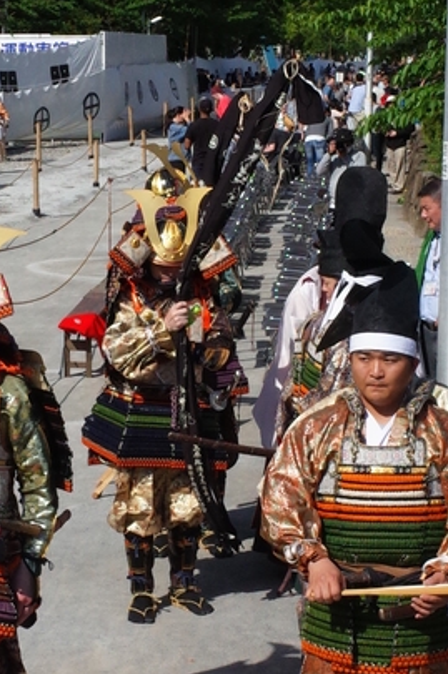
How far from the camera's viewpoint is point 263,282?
16.5 metres

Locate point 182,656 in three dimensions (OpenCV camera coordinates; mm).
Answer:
(-177, 1358, 6384)

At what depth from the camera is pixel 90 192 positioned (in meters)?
23.8

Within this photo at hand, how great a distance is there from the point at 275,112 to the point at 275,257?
1253cm

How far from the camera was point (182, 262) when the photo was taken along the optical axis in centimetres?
684

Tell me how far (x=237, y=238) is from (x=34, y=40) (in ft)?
56.9

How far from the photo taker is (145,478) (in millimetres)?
6939

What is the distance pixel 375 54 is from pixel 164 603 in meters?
14.5

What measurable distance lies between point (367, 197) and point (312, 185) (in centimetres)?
1324

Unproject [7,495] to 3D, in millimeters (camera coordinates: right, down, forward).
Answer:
(-699, 511, 4834)

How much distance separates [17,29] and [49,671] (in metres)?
38.2

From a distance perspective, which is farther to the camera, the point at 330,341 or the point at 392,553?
the point at 330,341

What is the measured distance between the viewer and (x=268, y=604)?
7.05 meters

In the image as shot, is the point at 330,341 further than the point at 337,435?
Yes

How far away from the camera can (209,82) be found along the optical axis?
45744mm

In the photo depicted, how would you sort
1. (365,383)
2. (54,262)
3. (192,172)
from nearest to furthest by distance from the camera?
1. (365,383)
2. (192,172)
3. (54,262)

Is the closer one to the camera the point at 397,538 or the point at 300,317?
the point at 397,538

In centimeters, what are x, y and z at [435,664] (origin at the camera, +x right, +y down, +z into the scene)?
(62, 96, 445)

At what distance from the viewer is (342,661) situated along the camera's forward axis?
4414 millimetres

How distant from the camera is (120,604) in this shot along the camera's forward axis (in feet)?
23.1

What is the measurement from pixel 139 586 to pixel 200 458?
2.15 feet

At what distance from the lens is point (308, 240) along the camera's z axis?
15.4 meters

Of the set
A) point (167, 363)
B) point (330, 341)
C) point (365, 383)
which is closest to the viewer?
point (365, 383)
